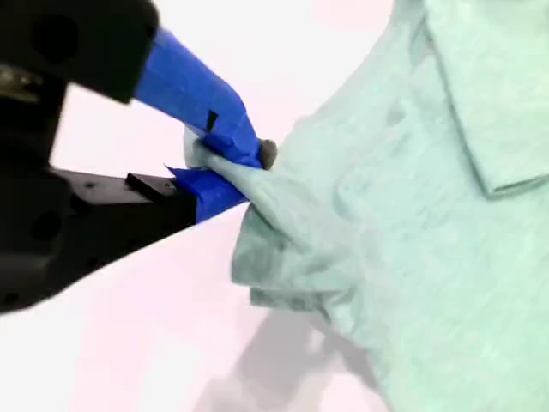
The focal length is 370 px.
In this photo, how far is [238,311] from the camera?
0.178m

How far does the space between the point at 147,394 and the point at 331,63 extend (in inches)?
8.46

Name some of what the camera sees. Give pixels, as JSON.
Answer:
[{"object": "t-shirt", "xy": [429, 215]}]

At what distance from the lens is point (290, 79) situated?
0.726 ft

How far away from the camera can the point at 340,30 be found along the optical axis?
0.681ft

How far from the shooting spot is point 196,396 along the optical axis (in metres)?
0.174

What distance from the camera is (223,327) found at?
18.0 cm

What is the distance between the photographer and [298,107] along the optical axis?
8.15 inches

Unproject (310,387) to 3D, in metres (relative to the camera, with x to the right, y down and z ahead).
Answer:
(0.006, 0.078, 0.140)

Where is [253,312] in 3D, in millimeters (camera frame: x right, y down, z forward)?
(-19, 58, 172)

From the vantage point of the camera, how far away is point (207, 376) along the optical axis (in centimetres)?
17.5

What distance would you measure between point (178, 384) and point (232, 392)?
3.8 cm

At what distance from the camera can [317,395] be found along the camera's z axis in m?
0.137

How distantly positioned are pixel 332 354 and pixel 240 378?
0.049 metres

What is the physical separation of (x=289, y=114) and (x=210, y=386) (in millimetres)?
156
